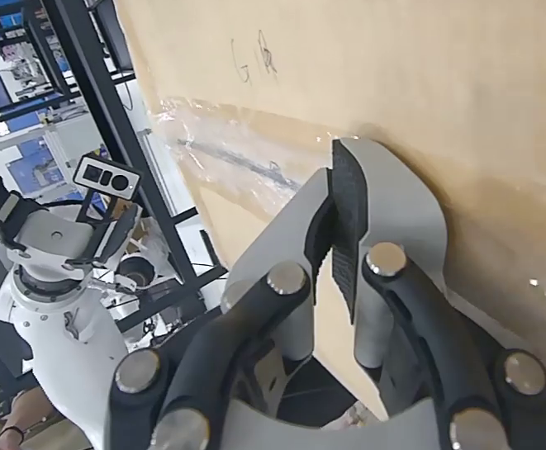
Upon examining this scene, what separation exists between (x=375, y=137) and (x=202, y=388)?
0.254 feet

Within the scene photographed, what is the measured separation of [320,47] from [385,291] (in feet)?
0.250

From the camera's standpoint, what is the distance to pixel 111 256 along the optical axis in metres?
0.402

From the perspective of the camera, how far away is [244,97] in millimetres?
179

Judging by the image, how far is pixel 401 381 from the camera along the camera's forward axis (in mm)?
84

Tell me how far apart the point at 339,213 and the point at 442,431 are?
5.9cm

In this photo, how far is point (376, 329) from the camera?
90 millimetres

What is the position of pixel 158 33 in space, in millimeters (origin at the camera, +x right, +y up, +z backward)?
(-72, 113, -241)

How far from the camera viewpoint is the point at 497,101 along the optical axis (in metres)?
0.075

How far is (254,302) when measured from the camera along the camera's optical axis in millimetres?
85

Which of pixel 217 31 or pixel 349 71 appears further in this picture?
pixel 217 31

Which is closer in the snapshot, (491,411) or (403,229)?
(491,411)

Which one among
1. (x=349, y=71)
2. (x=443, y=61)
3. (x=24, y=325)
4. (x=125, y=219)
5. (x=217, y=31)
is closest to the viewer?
(x=443, y=61)

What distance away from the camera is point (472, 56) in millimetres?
75

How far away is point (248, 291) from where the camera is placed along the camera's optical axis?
0.288 ft

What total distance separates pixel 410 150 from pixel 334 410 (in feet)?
3.037

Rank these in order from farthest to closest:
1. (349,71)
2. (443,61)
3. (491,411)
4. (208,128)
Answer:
(208,128) → (349,71) → (443,61) → (491,411)

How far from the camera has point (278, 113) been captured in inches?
6.27

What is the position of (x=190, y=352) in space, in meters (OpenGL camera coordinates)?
(-0.014, -0.021, -0.076)

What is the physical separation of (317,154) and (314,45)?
0.042 meters

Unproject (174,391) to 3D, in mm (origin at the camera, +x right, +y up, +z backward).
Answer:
(-15, -25, -71)

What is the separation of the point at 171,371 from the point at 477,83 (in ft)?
0.266

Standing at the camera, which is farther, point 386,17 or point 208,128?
point 208,128
